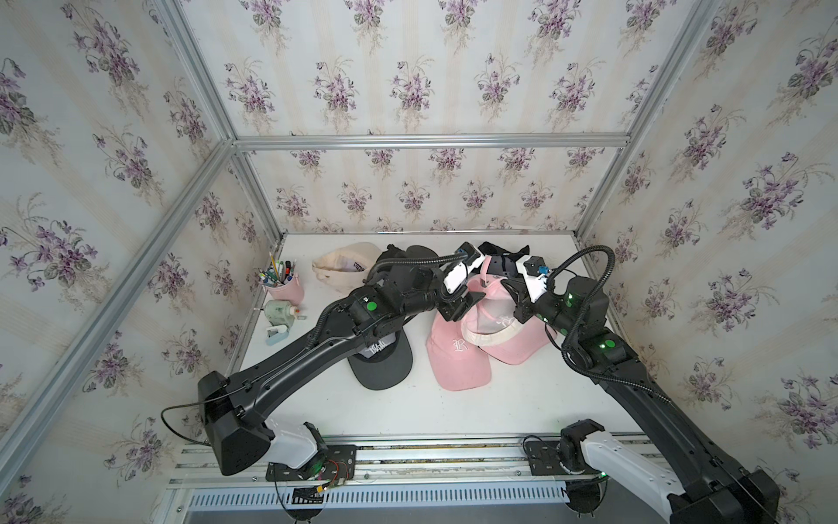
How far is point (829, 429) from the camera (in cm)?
53.5
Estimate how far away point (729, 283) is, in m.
0.70
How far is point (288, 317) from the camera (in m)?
0.94
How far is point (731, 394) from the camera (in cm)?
69.7
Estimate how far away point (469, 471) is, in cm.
74.2
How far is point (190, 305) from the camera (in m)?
0.82
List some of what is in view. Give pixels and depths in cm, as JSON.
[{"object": "pink pen cup", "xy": [279, 279], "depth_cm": 99.0}, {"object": "small blue white object", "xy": [274, 334], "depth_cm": 94.5}, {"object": "green tape dispenser", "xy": [279, 313], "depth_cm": 92.5}]
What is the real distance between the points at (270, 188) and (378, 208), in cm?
38.1
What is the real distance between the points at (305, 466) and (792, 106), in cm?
114.7
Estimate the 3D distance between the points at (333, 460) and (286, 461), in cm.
19.1
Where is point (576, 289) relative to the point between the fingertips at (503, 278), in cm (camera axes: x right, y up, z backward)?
8.1, -1.0, 18.3
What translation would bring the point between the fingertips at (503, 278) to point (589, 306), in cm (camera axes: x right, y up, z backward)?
9.4, -3.8, 20.4
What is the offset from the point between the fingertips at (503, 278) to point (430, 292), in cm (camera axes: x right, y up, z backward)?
-17.5, -1.5, 18.3
